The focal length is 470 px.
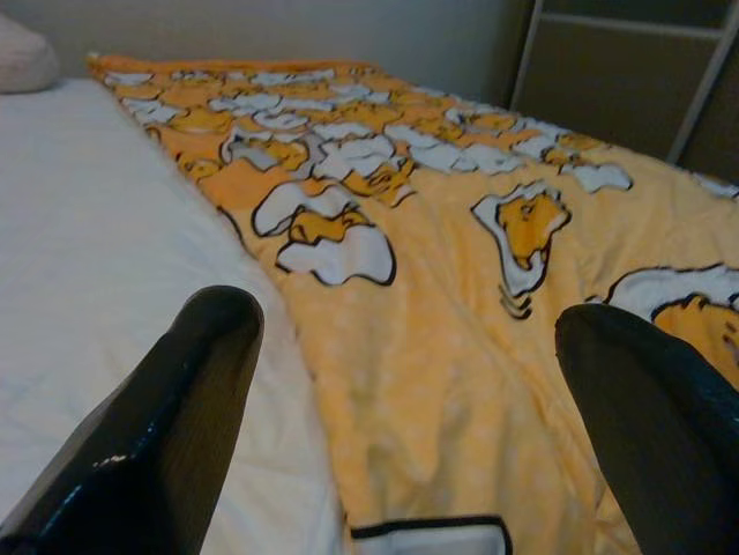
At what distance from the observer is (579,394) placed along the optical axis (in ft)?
0.31

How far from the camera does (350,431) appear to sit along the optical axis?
0.942 feet

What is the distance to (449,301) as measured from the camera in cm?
40.8

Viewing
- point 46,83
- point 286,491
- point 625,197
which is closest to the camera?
point 286,491

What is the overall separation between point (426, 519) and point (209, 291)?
234 mm

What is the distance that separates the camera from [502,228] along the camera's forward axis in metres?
0.53

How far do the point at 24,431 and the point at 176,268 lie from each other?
0.19m

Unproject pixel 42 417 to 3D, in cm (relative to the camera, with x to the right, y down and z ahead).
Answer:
(-21.2, 8.9, 29.6)

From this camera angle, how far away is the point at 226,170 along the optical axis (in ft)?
2.04

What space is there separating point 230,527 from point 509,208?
469 millimetres

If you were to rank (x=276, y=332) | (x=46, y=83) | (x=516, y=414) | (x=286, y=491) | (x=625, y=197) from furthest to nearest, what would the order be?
1. (x=46, y=83)
2. (x=625, y=197)
3. (x=276, y=332)
4. (x=516, y=414)
5. (x=286, y=491)

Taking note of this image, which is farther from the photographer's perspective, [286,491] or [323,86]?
[323,86]

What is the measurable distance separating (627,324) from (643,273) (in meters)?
0.48

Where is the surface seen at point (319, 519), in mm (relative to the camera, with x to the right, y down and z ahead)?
(-32, 139, 268)

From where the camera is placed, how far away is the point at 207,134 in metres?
0.75

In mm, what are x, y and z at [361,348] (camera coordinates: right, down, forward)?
(-9, 52, 346)

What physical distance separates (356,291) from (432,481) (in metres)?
0.16

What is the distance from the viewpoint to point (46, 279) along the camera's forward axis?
41.6cm

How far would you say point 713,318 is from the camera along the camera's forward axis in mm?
479

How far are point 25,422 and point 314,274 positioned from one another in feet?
0.75

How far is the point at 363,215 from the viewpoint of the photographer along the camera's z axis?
520mm

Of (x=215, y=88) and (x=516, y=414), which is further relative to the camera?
(x=215, y=88)

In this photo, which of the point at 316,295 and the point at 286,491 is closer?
the point at 286,491
